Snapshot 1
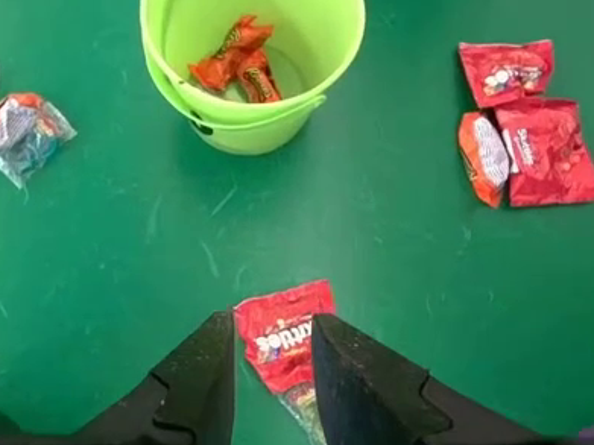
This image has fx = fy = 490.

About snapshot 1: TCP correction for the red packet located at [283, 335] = right 29 mm; down 136 mm
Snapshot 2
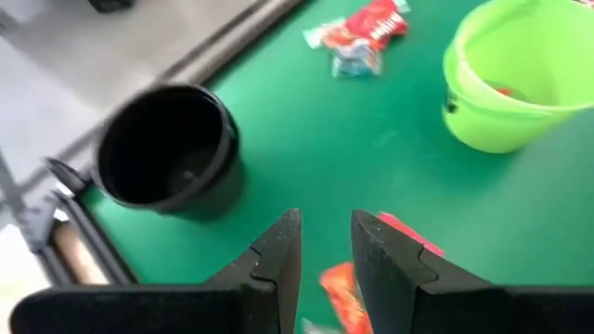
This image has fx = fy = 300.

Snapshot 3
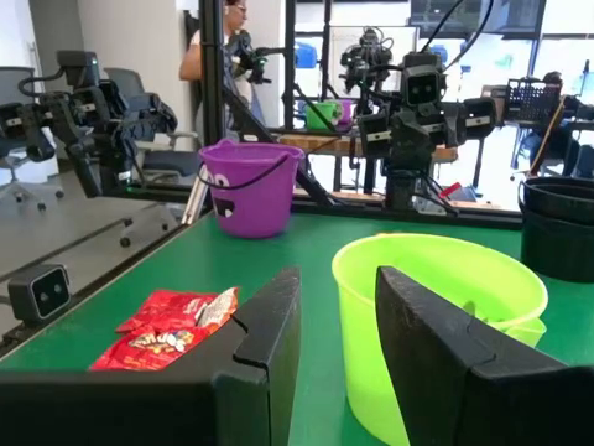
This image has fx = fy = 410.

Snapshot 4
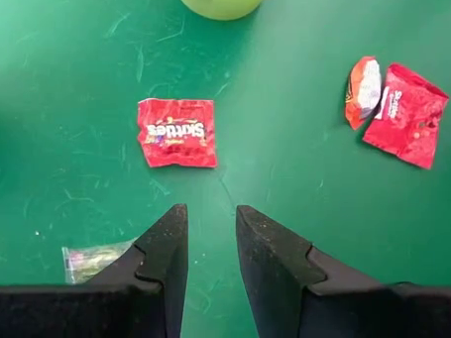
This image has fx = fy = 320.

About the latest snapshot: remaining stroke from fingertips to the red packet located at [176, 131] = 218 mm
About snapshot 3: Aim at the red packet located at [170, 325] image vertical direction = down
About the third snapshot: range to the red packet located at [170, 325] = 384 mm
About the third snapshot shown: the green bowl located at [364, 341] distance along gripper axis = 121 mm
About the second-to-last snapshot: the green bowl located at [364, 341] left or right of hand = right
